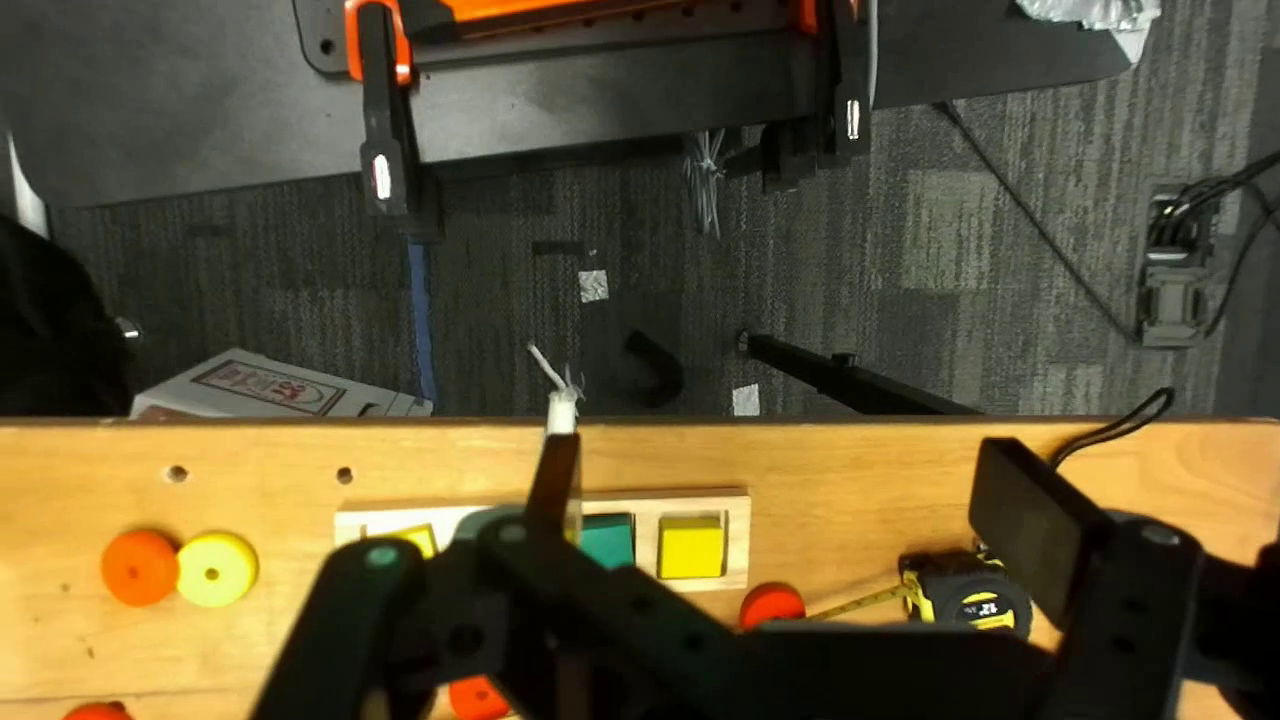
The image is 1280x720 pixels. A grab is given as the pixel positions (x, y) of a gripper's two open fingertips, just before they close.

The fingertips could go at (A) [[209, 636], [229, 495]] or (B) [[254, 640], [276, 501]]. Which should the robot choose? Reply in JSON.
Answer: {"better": "A", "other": "slips"}

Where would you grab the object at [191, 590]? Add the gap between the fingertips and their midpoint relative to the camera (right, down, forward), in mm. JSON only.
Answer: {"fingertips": [[181, 490], [184, 636]], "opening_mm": 79, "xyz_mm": [-232, 101, 370]}

